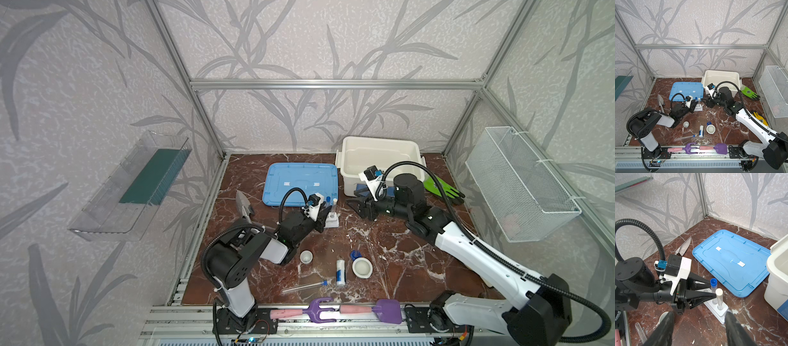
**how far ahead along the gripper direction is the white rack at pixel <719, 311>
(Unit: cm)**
~13.2 cm

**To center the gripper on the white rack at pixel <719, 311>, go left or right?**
Right

